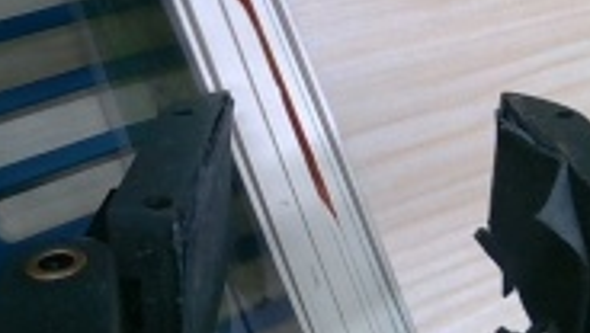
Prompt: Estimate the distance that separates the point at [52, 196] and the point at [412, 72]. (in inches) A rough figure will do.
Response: 6 inches

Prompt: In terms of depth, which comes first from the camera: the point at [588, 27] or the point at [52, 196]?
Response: The nearer one is the point at [52, 196].

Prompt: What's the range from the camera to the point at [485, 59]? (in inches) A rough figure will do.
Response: Around 11 inches.

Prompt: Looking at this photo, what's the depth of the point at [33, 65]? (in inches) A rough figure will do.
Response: 9 inches from the camera.

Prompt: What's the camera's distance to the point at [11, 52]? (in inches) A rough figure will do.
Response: It's about 9 inches away.

